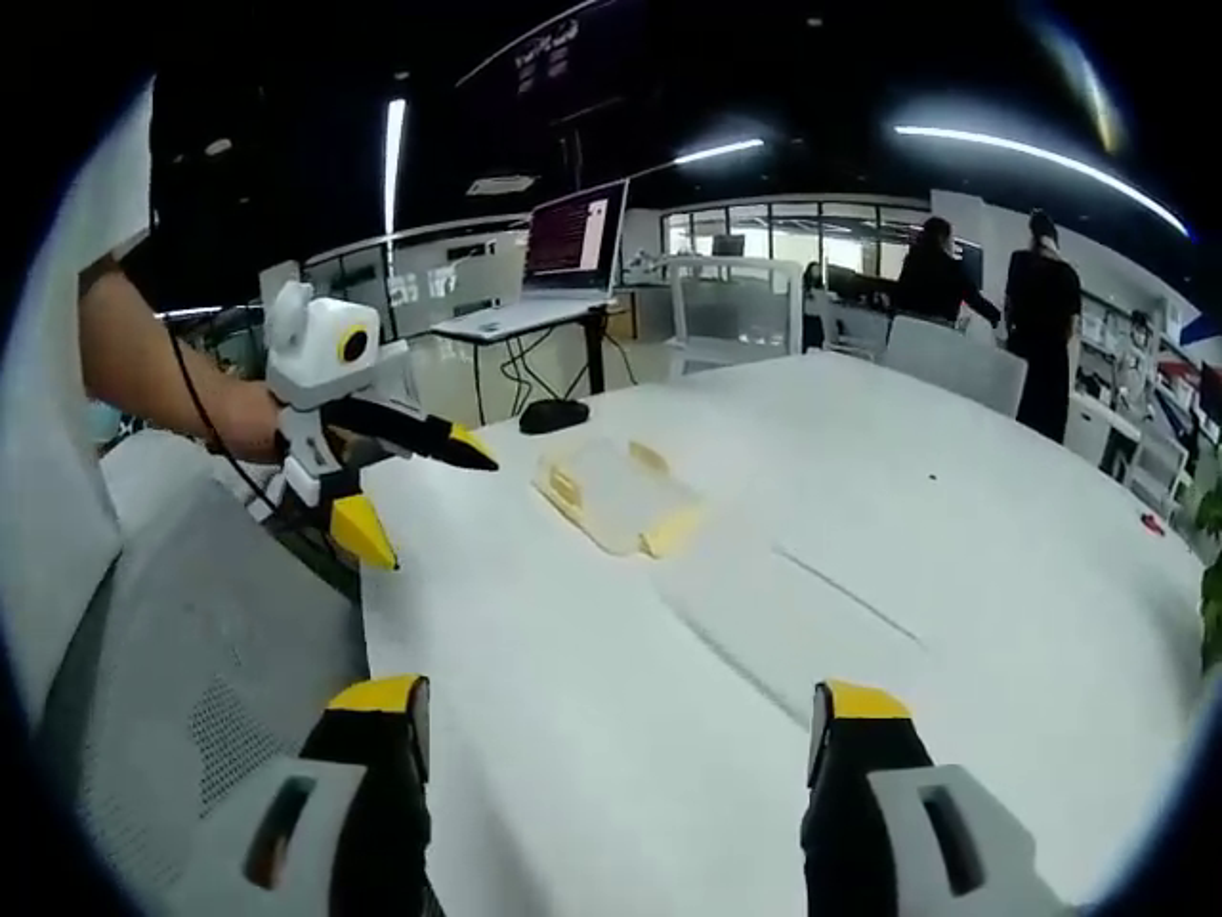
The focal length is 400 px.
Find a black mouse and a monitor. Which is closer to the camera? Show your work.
Black mouse: at (548, 415), depth ≈ 54.4 cm
Monitor: at (575, 230), depth ≈ 68.4 cm
Compare the depths: 54.4 < 68.4
Closer: black mouse
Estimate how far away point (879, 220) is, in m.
3.077
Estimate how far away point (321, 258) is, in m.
3.672
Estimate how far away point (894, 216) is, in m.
2.906
